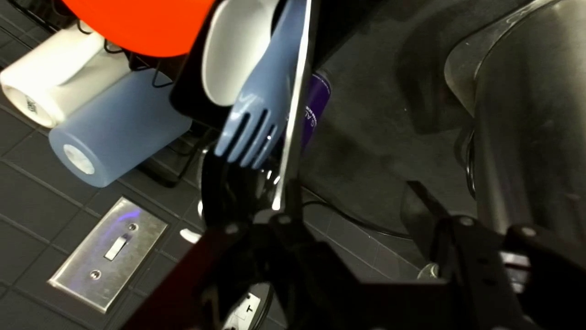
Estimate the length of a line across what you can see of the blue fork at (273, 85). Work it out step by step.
Real span: about 7.3 cm
Opposite edges: (238, 158), (303, 25)
Span in the image = sqrt((303 - 238)^2 + (158 - 25)^2) = 148 px
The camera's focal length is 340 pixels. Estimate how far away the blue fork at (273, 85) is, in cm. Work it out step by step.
Depth = focal length * real span / span in the image = 340 * 7.3 / 148 = 16.8 cm
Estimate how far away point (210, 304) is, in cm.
9.2
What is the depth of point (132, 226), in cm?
39.6
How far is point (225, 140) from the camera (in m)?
0.16
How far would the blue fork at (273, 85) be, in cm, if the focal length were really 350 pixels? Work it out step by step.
Depth = focal length * real span / span in the image = 350 * 7.3 / 148 = 17.3 cm
